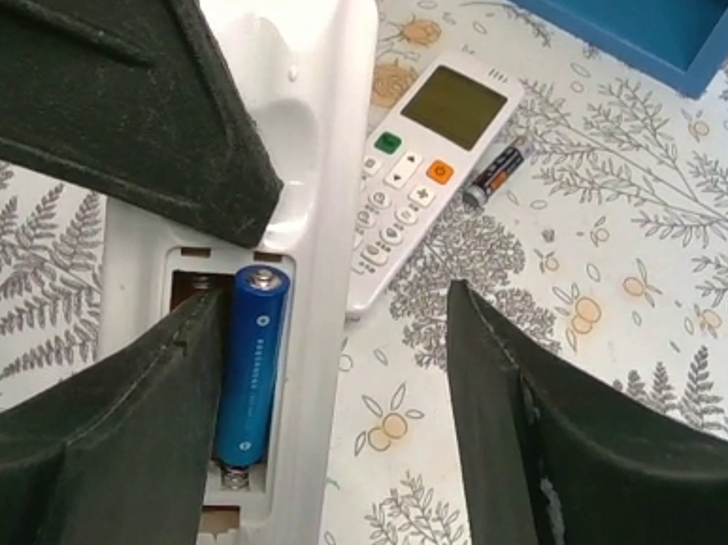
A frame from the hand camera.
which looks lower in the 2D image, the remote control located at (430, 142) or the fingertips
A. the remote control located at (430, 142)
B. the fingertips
B
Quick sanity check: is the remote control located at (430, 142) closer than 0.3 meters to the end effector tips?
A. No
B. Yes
B
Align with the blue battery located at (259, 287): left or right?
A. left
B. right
A
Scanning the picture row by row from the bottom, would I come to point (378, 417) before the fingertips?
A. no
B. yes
B
